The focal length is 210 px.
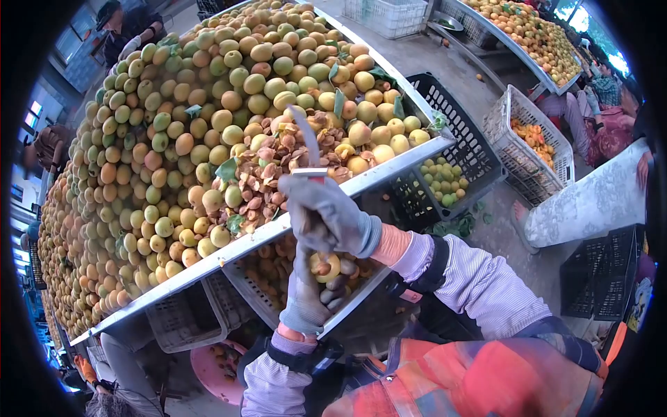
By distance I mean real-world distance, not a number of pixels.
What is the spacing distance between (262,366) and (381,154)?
1.295 ft

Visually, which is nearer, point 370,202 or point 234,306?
point 234,306

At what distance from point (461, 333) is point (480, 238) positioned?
2.161 feet

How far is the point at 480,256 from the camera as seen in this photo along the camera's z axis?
230mm

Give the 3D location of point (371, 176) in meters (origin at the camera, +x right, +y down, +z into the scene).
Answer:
(0.054, -0.052, 0.337)

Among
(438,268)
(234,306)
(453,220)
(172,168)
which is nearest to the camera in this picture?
(438,268)

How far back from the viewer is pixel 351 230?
0.759ft

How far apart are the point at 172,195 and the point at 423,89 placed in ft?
2.902

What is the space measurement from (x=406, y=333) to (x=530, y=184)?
1013 mm

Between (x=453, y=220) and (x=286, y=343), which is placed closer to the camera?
(x=286, y=343)

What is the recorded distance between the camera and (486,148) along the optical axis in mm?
586

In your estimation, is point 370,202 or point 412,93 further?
point 370,202

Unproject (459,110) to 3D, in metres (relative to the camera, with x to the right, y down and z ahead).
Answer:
(0.430, -0.344, 0.606)

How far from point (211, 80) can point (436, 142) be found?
0.490 meters

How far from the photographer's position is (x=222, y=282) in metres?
0.606

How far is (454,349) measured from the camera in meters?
0.186

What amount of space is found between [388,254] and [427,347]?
0.230 metres

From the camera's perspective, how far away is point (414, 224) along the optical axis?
77.2 centimetres

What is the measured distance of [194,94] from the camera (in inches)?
12.50

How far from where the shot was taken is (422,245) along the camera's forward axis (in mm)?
242

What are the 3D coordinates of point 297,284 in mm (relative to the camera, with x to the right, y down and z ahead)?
(-51, 97, 257)

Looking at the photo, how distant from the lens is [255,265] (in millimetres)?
568

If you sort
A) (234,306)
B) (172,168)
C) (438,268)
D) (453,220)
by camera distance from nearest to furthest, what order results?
(438,268) → (172,168) → (234,306) → (453,220)
